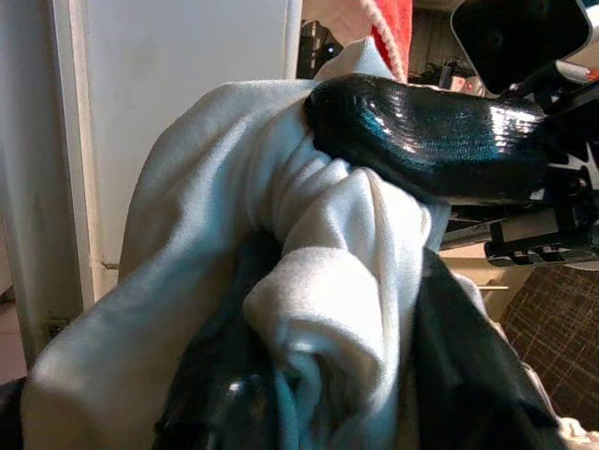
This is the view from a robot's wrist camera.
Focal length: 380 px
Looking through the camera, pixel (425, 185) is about 8 cm away.
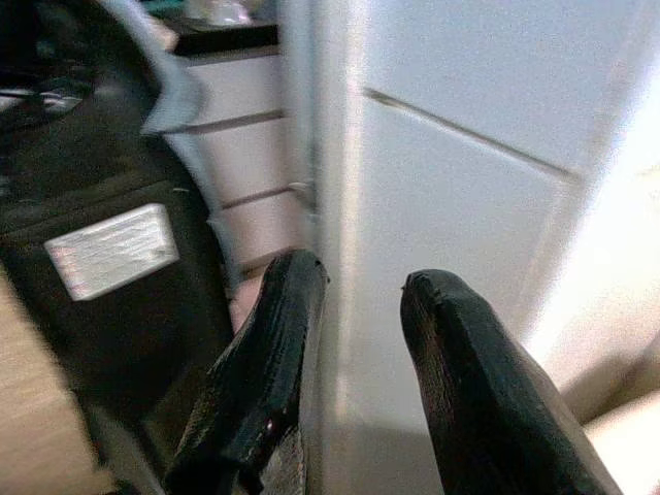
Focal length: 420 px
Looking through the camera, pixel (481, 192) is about 19 cm away.
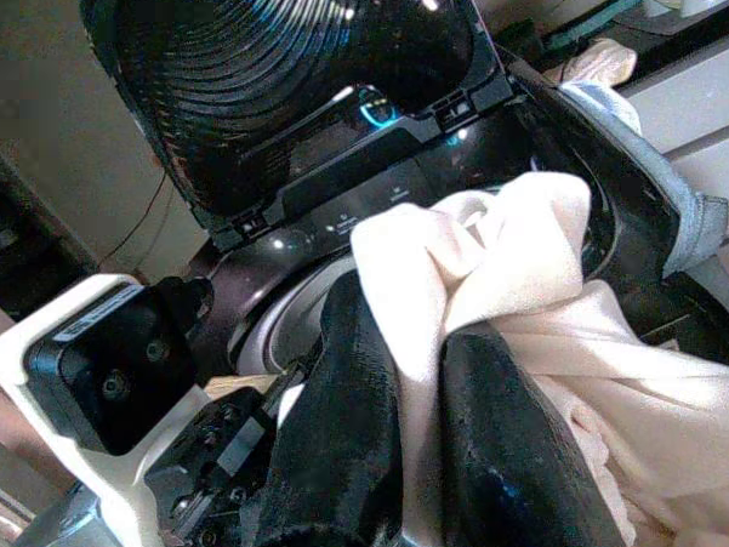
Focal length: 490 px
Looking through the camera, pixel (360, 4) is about 57 cm away.
